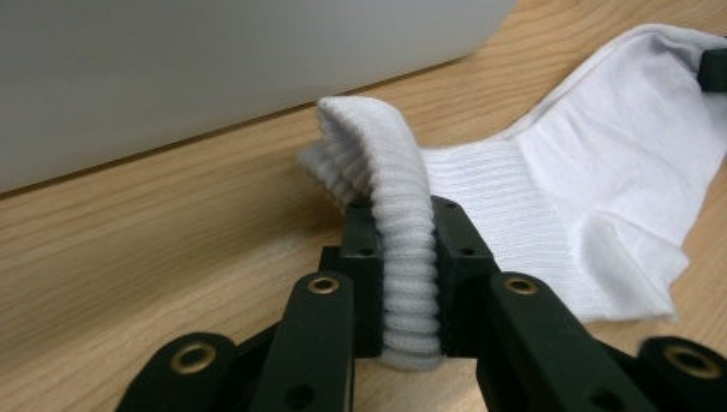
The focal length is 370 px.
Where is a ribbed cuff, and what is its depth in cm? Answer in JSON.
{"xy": [403, 248], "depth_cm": 8.5}
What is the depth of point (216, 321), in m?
0.149
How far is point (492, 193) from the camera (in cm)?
17.7
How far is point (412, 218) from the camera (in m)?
0.088
